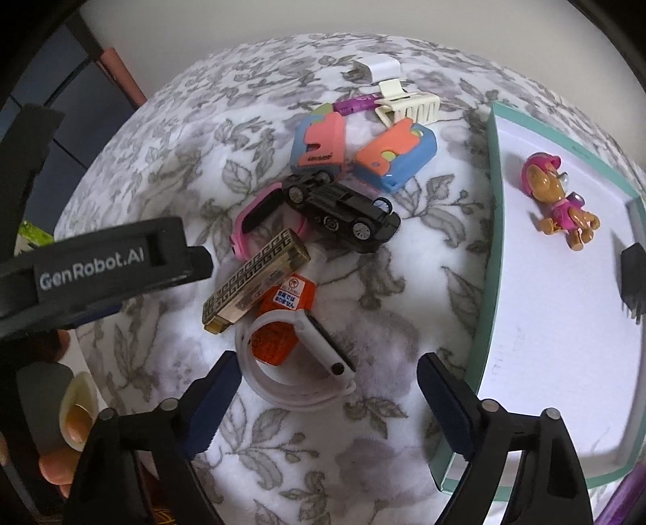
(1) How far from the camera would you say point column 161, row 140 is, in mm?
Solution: 269
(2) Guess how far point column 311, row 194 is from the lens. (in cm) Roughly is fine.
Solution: 14
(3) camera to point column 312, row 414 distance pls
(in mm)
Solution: 129
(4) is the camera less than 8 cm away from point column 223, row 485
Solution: No
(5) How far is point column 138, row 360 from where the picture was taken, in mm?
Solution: 161
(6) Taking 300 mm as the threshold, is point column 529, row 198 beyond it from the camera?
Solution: No
